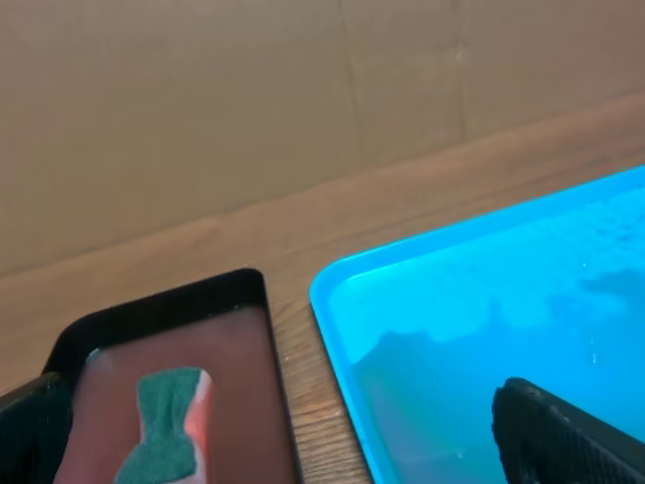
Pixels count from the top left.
- spatial distance the surface at 174,54 to the surface at 239,47 (centimetres): 8.0
- the surface at 212,297 z distance from camera (centimetres): 38.9
- camera depth of the surface at 239,47 (centimetres): 52.5
- 3D distance between the surface at 515,191 and the surface at 212,297 (centimetres): 33.2
- the surface at 421,370 → the surface at 368,41 length (centimetres): 42.3
- depth of the surface at 421,370 (centimetres): 30.4
- depth to the surface at 384,268 (centimetres): 41.1
- camera-to-surface at 515,191 distance (centimetres): 48.0
